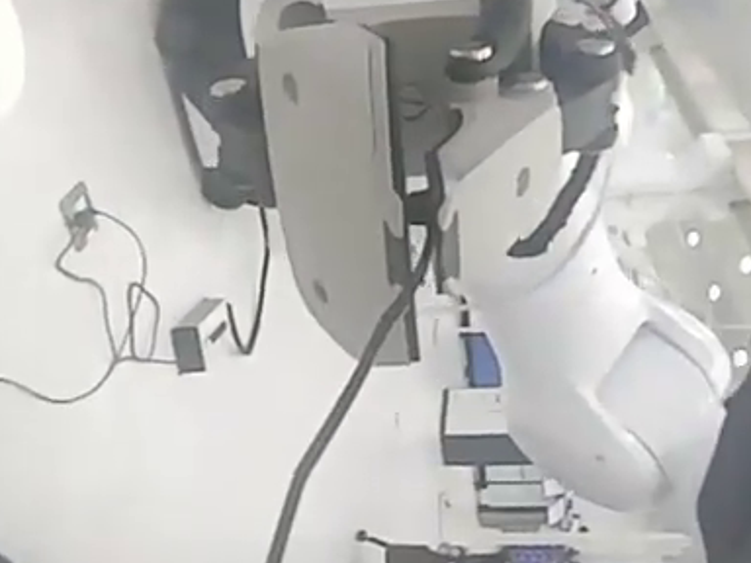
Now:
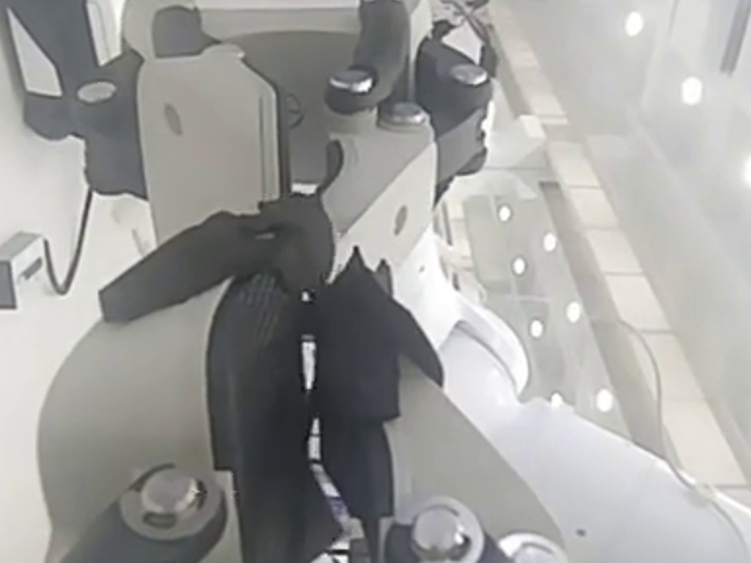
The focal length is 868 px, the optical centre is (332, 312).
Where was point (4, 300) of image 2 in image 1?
[194, 363]
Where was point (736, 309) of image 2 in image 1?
out of view
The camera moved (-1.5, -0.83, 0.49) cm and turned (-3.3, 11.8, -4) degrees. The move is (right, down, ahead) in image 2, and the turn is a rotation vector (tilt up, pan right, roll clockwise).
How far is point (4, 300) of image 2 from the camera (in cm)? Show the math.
Match in image 1: (194, 363)
Lens distortion: small
Corrected for the turn = (194, 363) rotated by (3.3, -11.8, 4) degrees = (0, 298)
Shift in x = 0 - 4 = -4 px, too small to triangulate
Estimated depth ≈ 223.9 cm
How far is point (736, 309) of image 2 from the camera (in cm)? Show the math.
Match in image 1: out of view, so can't triangulate
Estimated depth ≈ 523.7 cm
